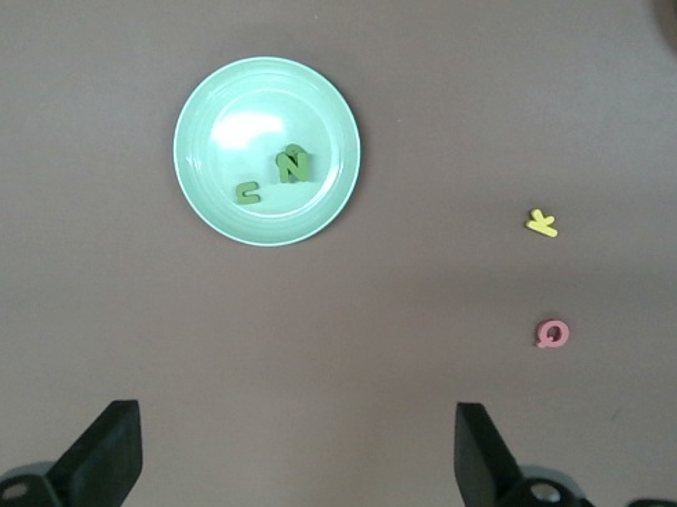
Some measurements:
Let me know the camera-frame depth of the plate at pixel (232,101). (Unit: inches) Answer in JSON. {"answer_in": 22.4}
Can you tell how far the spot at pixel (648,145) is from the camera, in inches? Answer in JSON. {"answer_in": 22.6}
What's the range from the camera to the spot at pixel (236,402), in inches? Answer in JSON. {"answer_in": 25.4}
